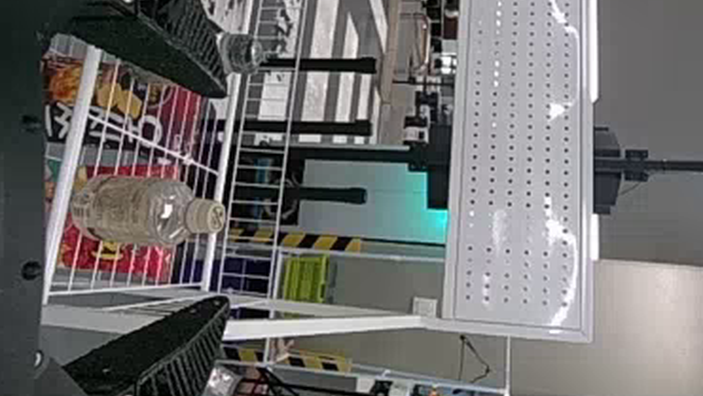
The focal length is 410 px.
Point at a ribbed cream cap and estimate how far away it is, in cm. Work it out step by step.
Position in the image: (205, 215)
Endpoints: (205, 199), (205, 232)
Size in pixels = 232 - 199 = 33 px
Real size: about 2.9 cm
Depth = focal length * real size / size in pixels = 410 * 2.9 / 33 = 36.0 cm
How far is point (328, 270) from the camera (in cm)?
199.1
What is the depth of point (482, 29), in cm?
61.1
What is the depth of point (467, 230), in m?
0.562
